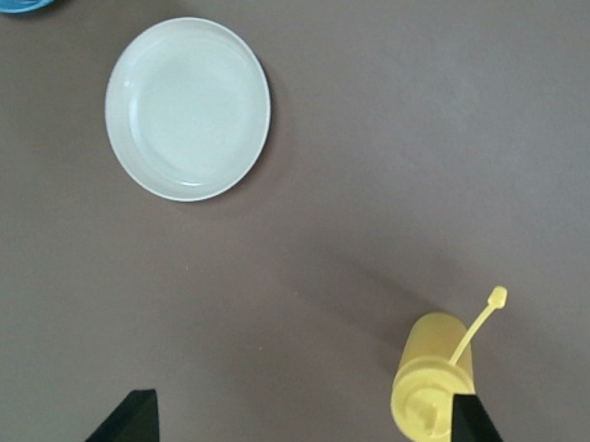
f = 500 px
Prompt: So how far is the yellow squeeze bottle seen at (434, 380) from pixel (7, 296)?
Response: 0.580 m.

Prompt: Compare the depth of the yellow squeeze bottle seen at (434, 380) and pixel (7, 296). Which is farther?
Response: Pixel (7, 296).

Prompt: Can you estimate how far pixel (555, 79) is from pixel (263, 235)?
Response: 0.343 m.

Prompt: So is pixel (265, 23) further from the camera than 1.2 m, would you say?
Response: No.

